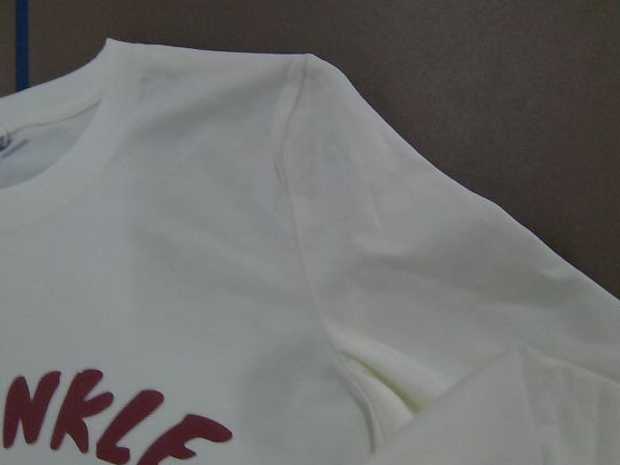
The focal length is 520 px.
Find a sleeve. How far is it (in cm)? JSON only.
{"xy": [439, 257], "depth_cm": 26.5}
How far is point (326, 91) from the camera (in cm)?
29.4
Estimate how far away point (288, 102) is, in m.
0.299
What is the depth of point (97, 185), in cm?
32.0
